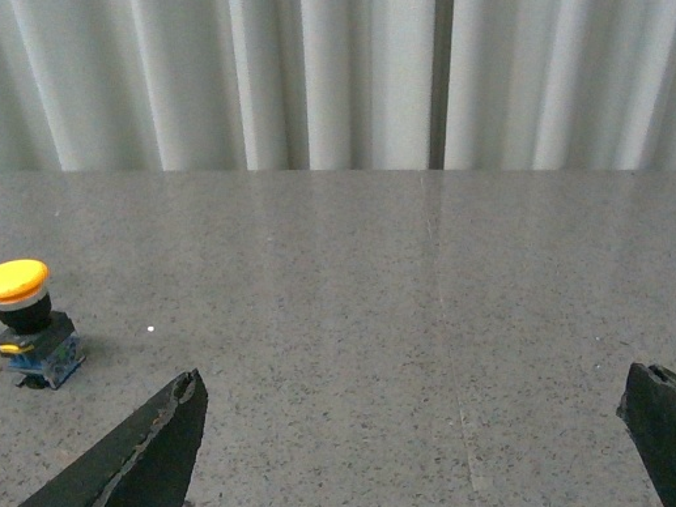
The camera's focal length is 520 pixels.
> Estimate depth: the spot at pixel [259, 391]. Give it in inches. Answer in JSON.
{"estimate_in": 13.0}
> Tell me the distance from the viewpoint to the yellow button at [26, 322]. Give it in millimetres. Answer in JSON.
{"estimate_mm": 316}
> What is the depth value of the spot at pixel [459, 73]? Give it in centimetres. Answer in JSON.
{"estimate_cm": 64.6}
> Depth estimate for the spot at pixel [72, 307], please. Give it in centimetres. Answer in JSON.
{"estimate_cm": 42.1}
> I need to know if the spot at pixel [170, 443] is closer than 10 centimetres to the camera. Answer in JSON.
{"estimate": true}
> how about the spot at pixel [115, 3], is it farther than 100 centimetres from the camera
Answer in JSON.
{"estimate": false}
